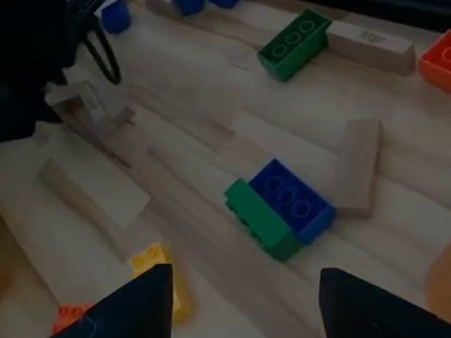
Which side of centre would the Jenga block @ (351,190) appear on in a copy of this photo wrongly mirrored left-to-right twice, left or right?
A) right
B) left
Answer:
A
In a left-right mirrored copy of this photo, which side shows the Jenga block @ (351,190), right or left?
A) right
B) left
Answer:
B
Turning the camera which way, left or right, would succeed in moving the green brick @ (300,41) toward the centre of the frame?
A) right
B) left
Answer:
A
